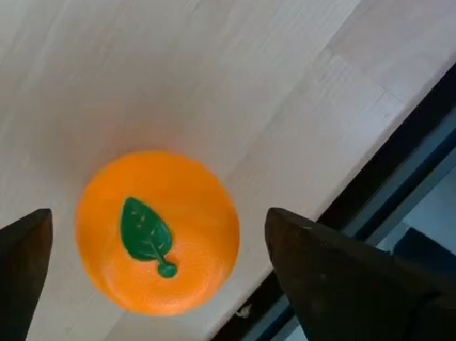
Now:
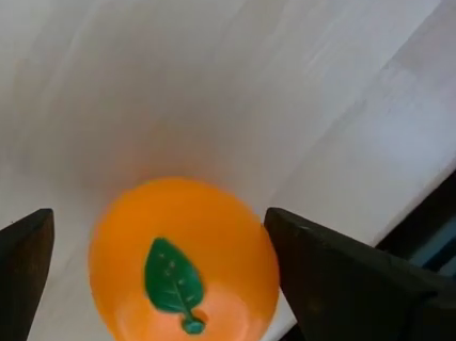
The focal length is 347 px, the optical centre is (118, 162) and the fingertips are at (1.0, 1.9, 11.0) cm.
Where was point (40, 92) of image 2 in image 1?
[19, 79]
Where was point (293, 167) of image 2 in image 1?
[248, 143]
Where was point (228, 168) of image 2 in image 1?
[191, 143]
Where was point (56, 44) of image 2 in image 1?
[33, 36]
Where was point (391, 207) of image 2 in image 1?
[332, 179]
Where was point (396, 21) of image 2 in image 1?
[329, 14]
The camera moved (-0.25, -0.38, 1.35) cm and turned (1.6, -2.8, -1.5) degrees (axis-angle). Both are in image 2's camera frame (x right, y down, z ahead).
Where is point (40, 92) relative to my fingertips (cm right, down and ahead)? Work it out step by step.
Same point in image 1: (19, 79)
Lens distortion: small
Without the rotation = (19, 79) rotated by (-1.6, 2.8, 1.5) degrees = (40, 88)
Parallax in y = 88 - 92 = -4 px, too small to triangulate
Estimated depth ≈ 10.0 cm
Right of the camera = (x - centre x) × depth / focal length = (40 - 118) × 10.0 / 347 = -2.2 cm
Down from the camera = (y - centre y) × depth / focal length = (92 - 162) × 10.0 / 347 = -2.0 cm
From the fingertips = (right, down, depth) - fingertips = (-2.2, -2.0, 10.0) - (1.0, 1.9, 11.0) = (-3.2, -3.9, -1.0) cm
Would closing now pinch that exact spot? no
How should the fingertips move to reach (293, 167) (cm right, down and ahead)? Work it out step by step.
Same point in image 1: (248, 143)
Lens distortion: small
Without the rotation = (248, 143) rotated by (-1.6, 2.8, 1.5) degrees = (268, 156)
Parallax in x = 268 - 293 = -25 px
Pixels from centre = 268 - 118 = 150 px
Depth = (focal length × move right - pixels from centre × move ahead) / parallax = (347 × (-0.25) - 150 × 1.35) / (-25) = (-86.75 - 202.5) / (-25) = -289.25 / (-25) = 11.6 cm
Right of the camera = (x - centre x) × depth / focal length = (293 - 118) × 11.6 / 347 = 5.9 cm
Down from the camera = (y - centre y) × depth / focal length = (167 - 162) × 11.6 / 347 = 0.2 cm
From the fingertips = (right, down, depth) - fingertips = (5.9, 0.2, 11.6) - (1.0, 1.9, 11.0) = (4.9, -1.7, 0.6) cm
Would closing now pinch that exact spot? maybe
